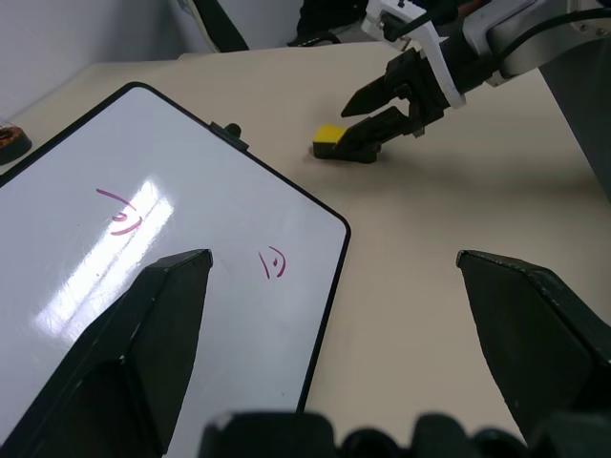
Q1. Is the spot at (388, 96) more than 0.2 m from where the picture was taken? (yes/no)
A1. Yes.

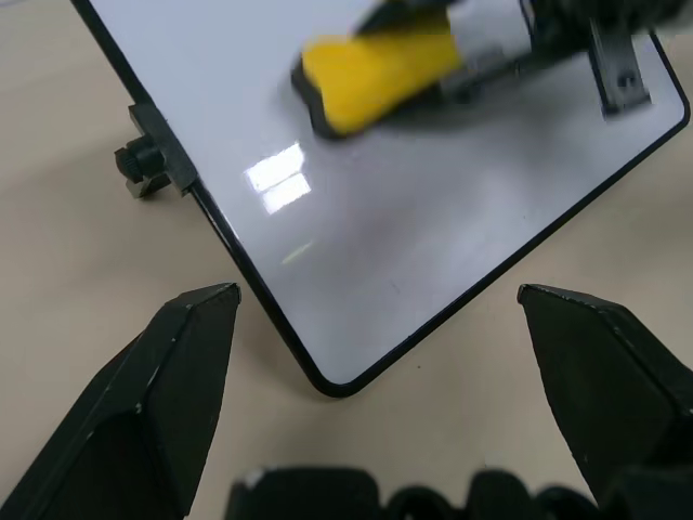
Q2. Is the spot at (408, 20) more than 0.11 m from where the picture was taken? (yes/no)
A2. Yes.

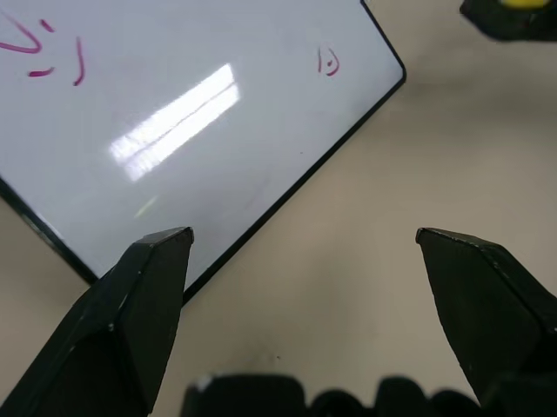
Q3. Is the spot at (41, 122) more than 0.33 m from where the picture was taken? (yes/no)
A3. No.

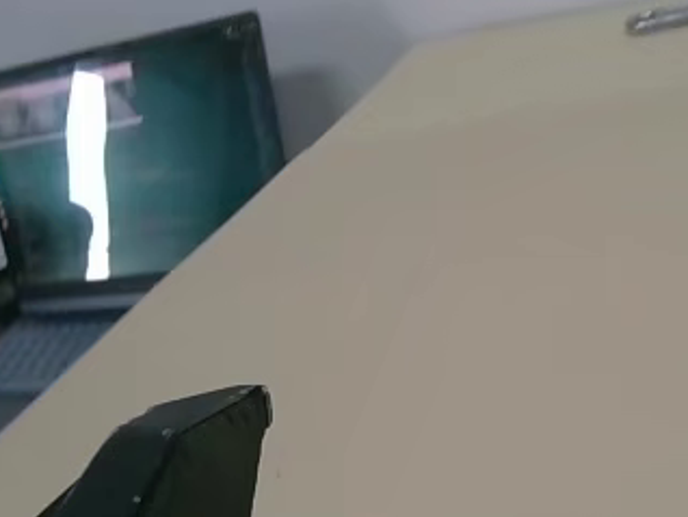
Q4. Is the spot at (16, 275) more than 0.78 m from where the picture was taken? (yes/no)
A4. Yes.

